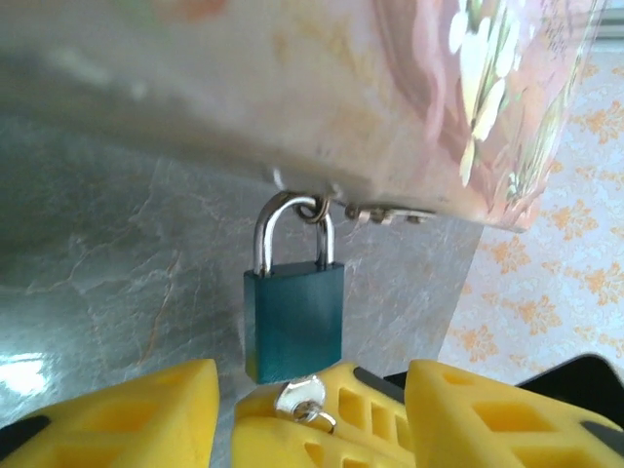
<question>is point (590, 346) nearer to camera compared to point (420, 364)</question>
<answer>No</answer>
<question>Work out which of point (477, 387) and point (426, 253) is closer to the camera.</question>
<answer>Point (477, 387)</answer>
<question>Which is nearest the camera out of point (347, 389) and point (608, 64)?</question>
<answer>Point (347, 389)</answer>
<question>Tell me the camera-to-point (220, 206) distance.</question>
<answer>5.5 inches</answer>
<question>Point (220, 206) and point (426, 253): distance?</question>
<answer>10.0 inches</answer>
